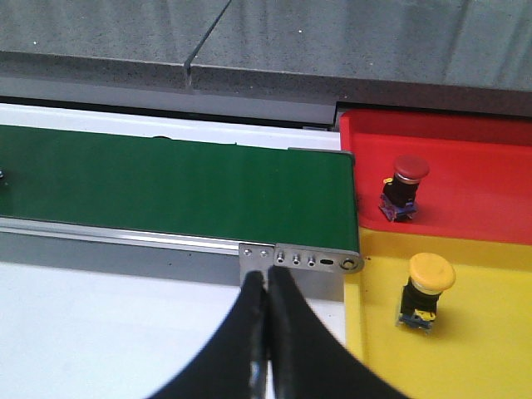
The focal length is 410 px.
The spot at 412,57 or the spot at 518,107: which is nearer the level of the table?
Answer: The spot at 518,107
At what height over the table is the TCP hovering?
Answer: Roughly 9.9 in
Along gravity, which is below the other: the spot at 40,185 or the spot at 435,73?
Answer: The spot at 40,185
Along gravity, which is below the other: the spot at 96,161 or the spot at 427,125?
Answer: The spot at 427,125
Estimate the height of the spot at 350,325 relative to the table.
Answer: Roughly 0.9 in
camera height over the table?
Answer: Roughly 13.9 in
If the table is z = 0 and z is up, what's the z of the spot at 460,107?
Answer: Roughly 2.5 in
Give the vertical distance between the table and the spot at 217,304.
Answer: Roughly 0.0 in
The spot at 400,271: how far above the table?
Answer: Roughly 0.0 in
